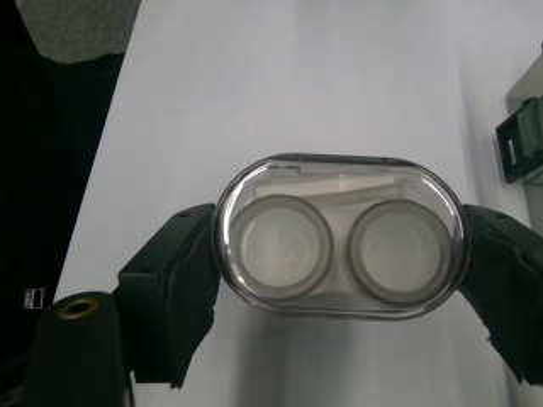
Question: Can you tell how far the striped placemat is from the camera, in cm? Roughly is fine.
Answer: striped placemat not visible

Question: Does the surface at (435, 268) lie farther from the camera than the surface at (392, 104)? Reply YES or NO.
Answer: NO

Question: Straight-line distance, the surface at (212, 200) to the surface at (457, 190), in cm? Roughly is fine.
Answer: 10

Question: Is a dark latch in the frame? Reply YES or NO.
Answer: YES

